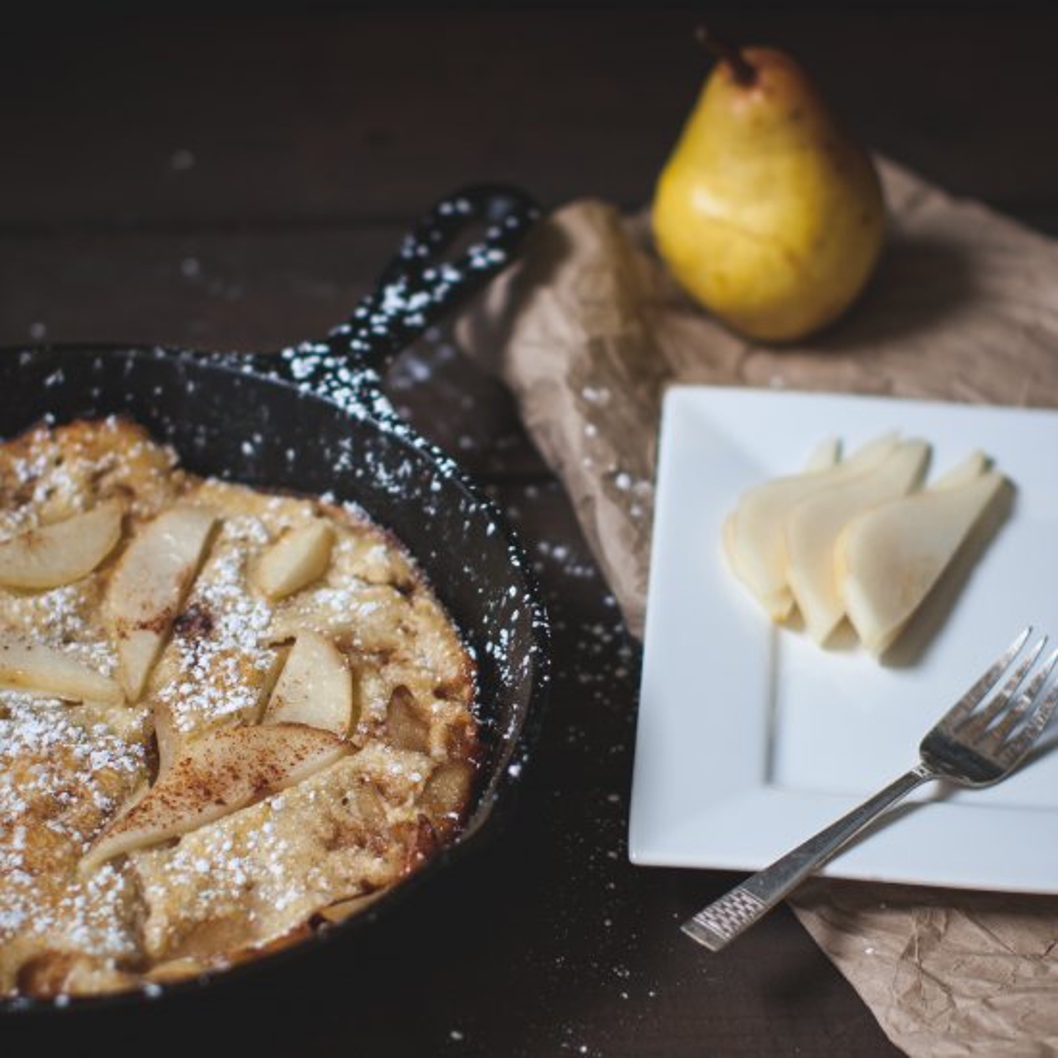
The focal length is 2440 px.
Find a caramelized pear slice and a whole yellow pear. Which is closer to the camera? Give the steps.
Caramelized pear slice: pixel (218, 783), depth: about 66.2 cm
Whole yellow pear: pixel (768, 202), depth: about 82.5 cm
Comparison: 66.2 < 82.5
Answer: caramelized pear slice
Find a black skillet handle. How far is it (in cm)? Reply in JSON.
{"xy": [420, 285], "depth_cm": 80.1}
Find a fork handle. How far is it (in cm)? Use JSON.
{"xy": [793, 868], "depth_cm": 65.2}
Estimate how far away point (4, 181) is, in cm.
94.6
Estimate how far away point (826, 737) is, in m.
0.704
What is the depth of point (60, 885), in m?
0.640
